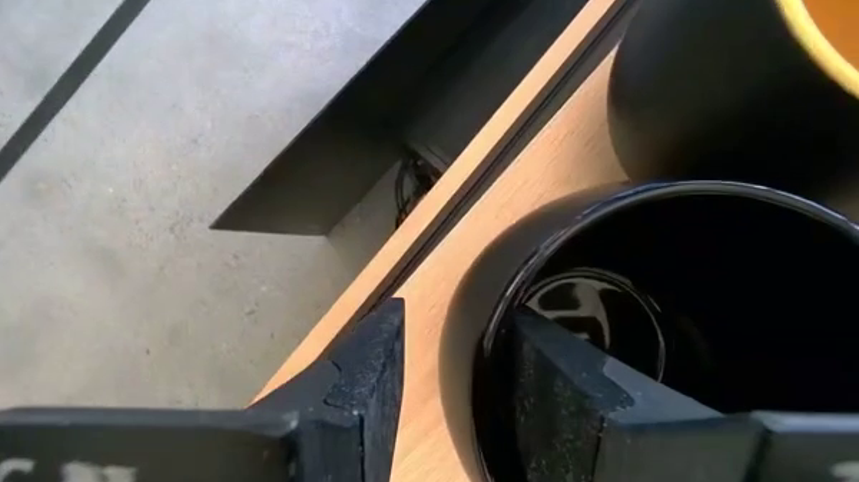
Operator: For the gripper to line up with the black mug located at (733,90), what vertical move in the tool frame is needed? (in millimeters) Roughly is fine.
Robot: up by 50 millimeters
Operator: gripper to the black mug located at (733,90): go left or go right?
Robot: right
Operator: Tell me how far into the scene the black mug located at (733,90) sits, measured from the camera. (in millimeters) Roughly is fine.
Robot: 115 millimeters
